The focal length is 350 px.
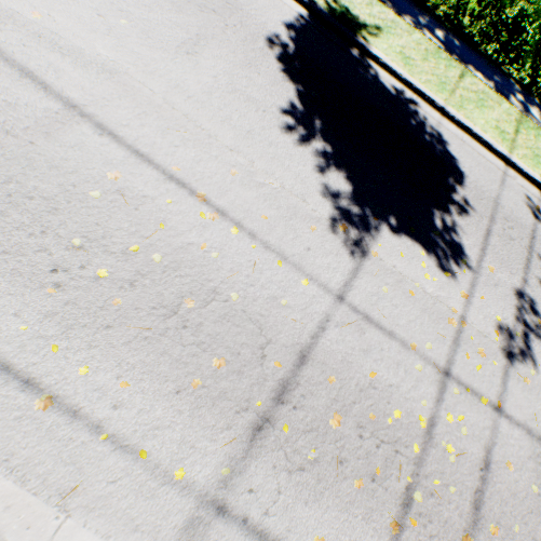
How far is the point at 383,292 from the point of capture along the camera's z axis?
4.75 meters

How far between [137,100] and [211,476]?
189 inches

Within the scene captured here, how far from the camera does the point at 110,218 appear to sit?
13.6 ft

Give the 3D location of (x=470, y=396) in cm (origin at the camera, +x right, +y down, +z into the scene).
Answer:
(271, 172, 437)

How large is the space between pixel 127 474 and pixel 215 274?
7.10 feet

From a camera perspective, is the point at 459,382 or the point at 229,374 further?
the point at 459,382

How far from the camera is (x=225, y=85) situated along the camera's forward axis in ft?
18.7

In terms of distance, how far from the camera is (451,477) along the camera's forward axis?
381cm

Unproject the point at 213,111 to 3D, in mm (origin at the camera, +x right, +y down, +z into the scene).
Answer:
(-819, -2331, 5375)

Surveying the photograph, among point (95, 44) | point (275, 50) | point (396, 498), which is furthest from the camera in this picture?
point (275, 50)

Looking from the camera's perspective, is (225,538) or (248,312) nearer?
(225,538)

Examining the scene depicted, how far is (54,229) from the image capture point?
3927 mm

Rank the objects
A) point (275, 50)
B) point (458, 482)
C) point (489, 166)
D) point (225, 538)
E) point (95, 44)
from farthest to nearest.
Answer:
point (489, 166) > point (275, 50) > point (95, 44) > point (458, 482) > point (225, 538)

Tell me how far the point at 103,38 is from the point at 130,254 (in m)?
3.52

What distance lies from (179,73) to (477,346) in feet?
19.8

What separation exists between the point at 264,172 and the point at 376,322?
2660 mm

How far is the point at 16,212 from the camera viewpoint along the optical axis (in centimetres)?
391

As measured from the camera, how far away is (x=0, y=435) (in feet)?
9.85

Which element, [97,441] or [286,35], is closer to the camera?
[97,441]

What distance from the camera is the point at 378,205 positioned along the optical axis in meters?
5.50

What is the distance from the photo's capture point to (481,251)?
5.73 metres

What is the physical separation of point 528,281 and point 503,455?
3.15 m

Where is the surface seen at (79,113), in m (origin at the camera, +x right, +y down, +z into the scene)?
(-2.37, -1.94, 4.70)
